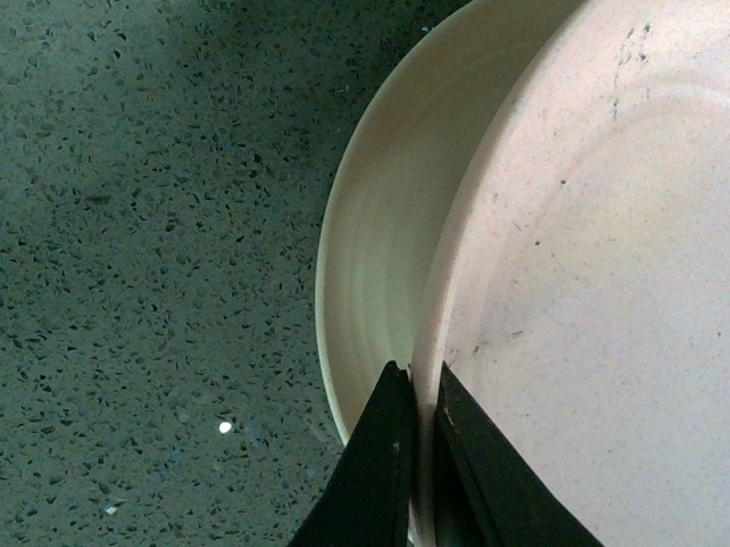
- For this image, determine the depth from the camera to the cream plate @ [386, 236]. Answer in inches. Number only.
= 6.7
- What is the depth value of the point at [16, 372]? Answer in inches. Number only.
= 6.3
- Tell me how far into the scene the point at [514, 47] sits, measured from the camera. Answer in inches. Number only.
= 6.7
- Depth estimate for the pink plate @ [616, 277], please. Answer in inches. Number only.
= 5.3
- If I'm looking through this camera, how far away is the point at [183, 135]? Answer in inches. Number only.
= 6.8
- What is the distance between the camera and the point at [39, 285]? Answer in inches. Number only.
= 6.3
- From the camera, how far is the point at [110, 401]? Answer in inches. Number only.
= 6.6
